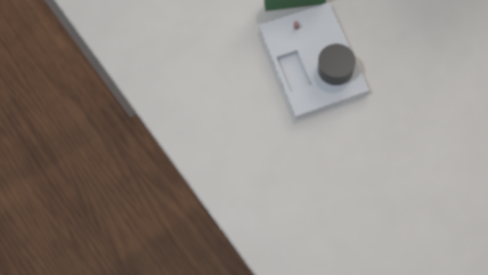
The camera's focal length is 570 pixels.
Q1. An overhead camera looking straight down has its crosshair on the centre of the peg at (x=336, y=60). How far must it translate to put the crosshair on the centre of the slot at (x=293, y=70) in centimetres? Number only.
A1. 5

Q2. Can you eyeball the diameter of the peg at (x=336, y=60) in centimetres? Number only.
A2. 4

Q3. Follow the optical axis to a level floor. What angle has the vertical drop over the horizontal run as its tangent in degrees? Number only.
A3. 69

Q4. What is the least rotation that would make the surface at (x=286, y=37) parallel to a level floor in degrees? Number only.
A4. 0

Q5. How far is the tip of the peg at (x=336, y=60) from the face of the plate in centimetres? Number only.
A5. 2

